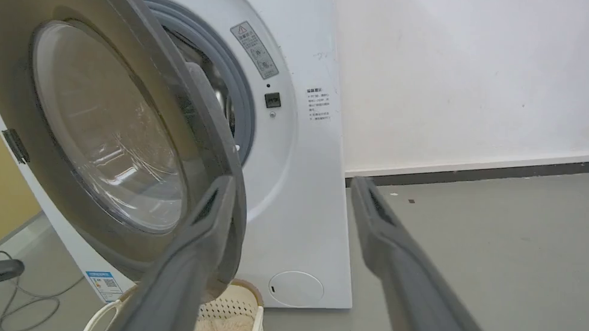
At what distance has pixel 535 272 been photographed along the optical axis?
669 mm

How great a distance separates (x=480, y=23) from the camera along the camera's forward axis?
2.575ft

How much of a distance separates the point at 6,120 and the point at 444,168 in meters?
1.106

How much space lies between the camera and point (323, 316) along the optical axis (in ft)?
2.117

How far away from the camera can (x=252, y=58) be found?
0.416 meters

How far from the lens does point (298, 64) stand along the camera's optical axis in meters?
0.396

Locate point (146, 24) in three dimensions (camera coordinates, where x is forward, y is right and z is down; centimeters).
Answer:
(20.2, -10.4, -9.9)

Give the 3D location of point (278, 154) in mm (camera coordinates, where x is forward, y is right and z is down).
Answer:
(483, -26, -17)

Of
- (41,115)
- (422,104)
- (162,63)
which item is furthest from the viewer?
(422,104)

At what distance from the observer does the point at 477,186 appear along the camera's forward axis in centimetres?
99.1

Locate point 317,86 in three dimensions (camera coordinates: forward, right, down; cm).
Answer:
(40.8, 3.2, -10.8)

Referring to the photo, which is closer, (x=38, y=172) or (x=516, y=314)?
(x=38, y=172)

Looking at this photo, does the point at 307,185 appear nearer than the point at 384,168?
Yes

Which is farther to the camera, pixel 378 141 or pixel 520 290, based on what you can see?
pixel 378 141

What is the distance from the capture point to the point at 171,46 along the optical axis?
0.212 metres

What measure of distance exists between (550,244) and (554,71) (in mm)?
481

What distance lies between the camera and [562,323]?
1.833 ft

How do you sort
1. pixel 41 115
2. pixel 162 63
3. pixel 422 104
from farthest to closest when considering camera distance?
pixel 422 104 → pixel 41 115 → pixel 162 63

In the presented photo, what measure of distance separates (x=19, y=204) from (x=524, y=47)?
1.706m

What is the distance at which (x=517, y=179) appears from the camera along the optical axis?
99.5 cm

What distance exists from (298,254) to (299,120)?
267 mm

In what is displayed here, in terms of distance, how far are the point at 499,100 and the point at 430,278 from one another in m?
1.009

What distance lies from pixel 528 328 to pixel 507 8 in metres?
0.765
